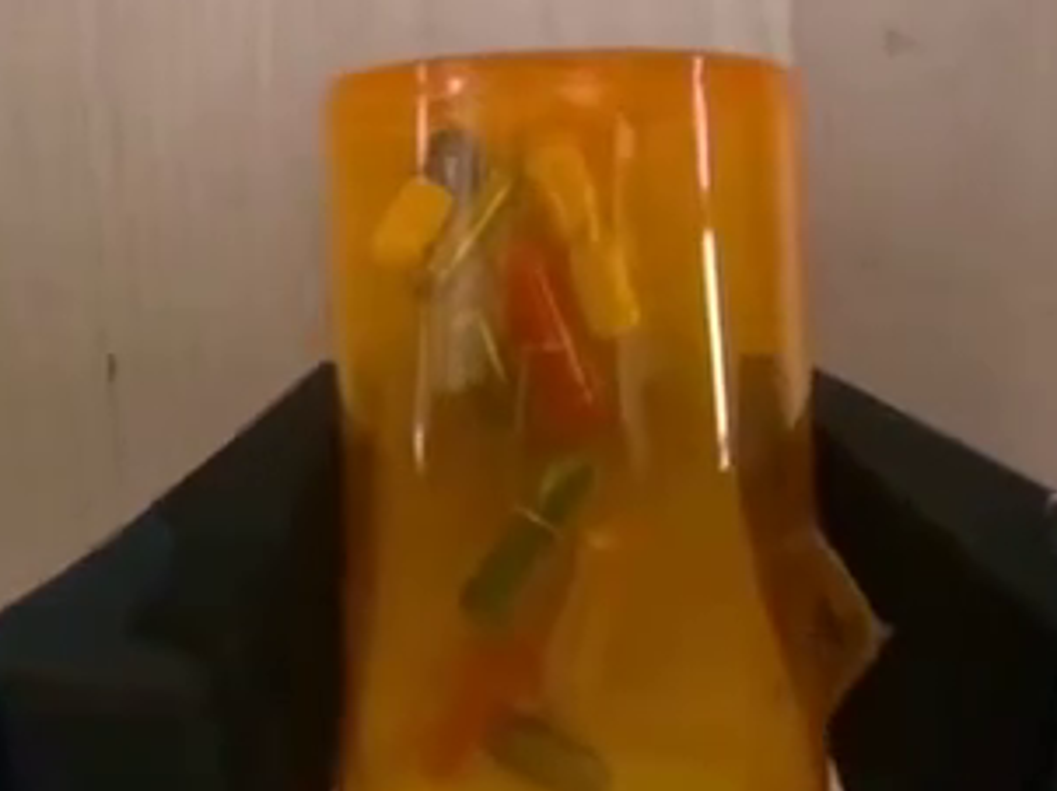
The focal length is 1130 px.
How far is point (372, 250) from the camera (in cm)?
8.6
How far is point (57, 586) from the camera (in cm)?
6.4
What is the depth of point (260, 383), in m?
0.11
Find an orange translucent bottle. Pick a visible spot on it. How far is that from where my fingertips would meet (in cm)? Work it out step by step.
Where the fingertips would meet: pixel (570, 424), depth ~ 10.9 cm
Orange translucent bottle: pixel (561, 404), depth ~ 8.1 cm
Ahead = object depth - fingertip depth = 8.1 - 10.9 = -2.8 cm
Right of the fingertips ~ -0.3 cm
Down from the fingertips ~ -0.6 cm
Total distance = sqrt(ahead**2 + right**2 + down**2) = sqrt((-2.8)**2 + (-0.3)**2 + (-0.6)**2) = 2.9 cm
